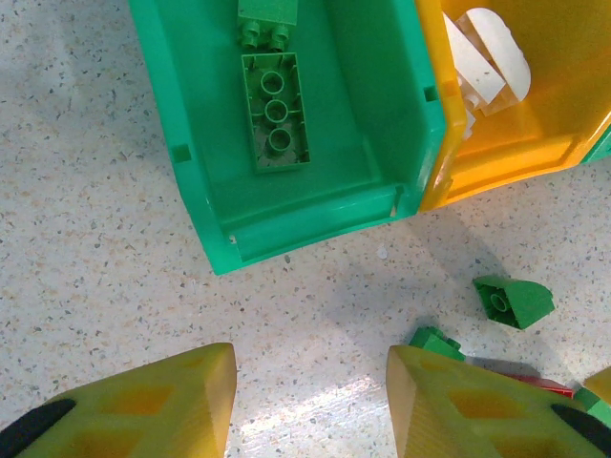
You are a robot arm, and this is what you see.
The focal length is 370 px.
If I pad the canvas so the green lego near (x=514, y=302) ends up centred, which side needs no padding, left or right? left
If this image were displayed normally, would the part of the orange-yellow container near (x=550, y=45) show up on the left or right half? right
